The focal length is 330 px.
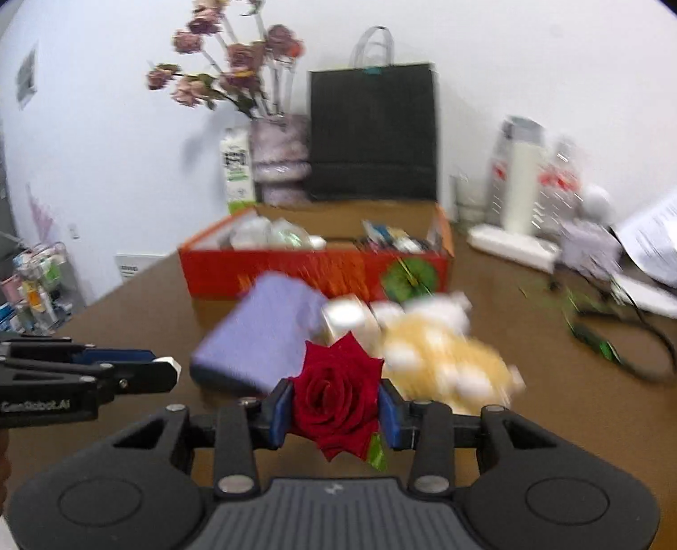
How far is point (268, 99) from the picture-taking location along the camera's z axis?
0.621 metres

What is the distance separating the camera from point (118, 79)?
2.736ft

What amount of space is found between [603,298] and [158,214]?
1198mm

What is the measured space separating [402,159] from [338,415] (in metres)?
0.554

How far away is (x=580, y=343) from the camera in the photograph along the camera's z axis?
0.916 ft

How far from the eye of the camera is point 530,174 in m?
0.477

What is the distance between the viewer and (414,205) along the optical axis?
0.522 m

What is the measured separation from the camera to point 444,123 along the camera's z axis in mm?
623

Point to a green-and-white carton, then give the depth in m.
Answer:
(237, 173), 0.724 m

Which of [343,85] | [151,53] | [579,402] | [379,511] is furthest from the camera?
[151,53]

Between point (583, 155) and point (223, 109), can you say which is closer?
point (583, 155)

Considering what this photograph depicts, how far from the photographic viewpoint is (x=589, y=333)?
27.4 centimetres

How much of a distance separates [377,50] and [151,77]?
1.620 feet

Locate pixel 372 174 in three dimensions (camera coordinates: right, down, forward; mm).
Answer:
(65, -193, 616)

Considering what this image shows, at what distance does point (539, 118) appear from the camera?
53.8 centimetres

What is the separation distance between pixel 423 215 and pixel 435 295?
0.224 metres

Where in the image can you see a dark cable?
(648, 343)

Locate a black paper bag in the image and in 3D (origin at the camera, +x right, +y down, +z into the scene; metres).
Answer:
[373, 133], at (0.065, -0.268, 0.585)

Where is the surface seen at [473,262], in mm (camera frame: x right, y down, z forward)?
(203, -21, 476)

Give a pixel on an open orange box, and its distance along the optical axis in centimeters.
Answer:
(290, 267), 35.9 centimeters

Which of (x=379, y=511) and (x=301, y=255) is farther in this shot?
(x=301, y=255)
